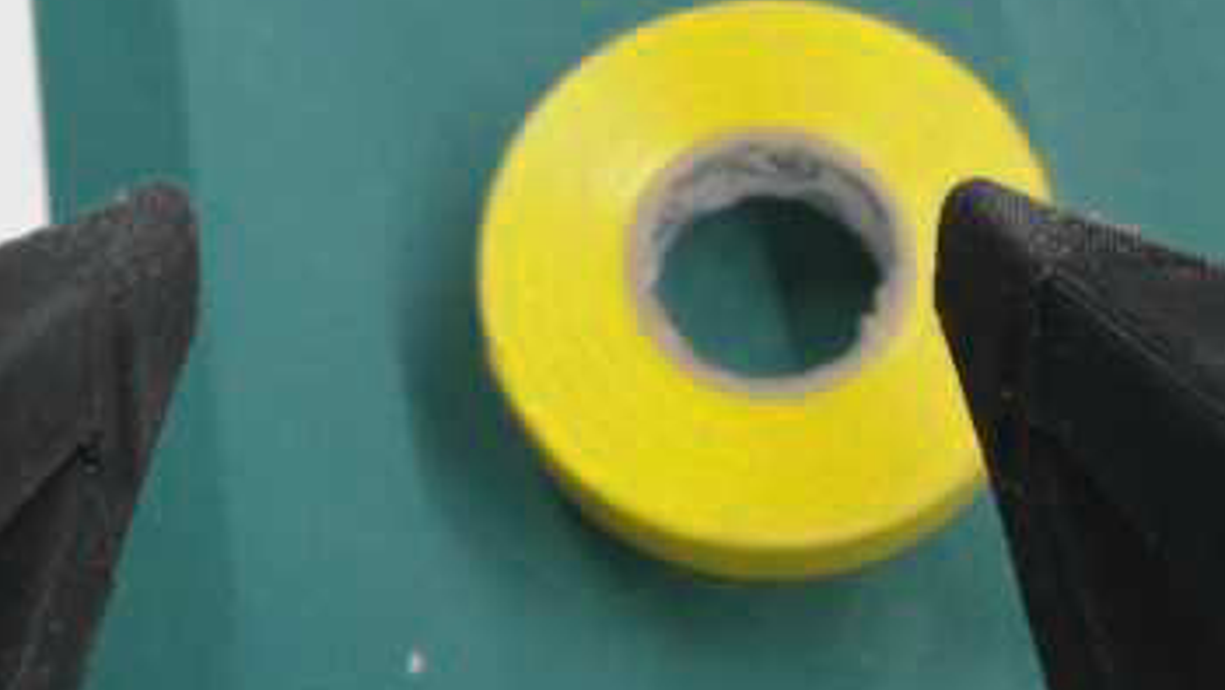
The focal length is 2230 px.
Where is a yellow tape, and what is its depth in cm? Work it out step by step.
Location: (810, 474)
Edge pixels: (685, 563), (808, 5)
Apparent size = sqrt((808 - 685)^2 + (563 - 5)^2) = 571 px
True size: about 7.5 cm
Depth = focal length * true size / apparent size = 2230 * 7.5 / 571 = 29.3 cm
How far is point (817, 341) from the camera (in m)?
0.297
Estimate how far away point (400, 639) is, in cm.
28.6
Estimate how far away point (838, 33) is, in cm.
29.5
